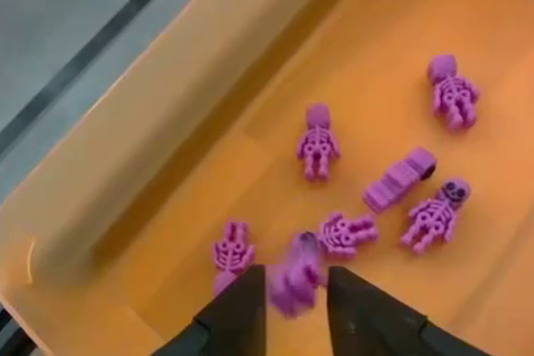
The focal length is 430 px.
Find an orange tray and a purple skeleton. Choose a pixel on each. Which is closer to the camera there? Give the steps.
Orange tray: at (172, 162), depth ≈ 19.7 cm
Purple skeleton: at (433, 213), depth ≈ 16.5 cm
Comparison: 16.5 < 19.7
Answer: purple skeleton
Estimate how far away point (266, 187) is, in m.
0.194
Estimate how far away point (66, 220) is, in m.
0.167
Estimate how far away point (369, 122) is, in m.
0.194
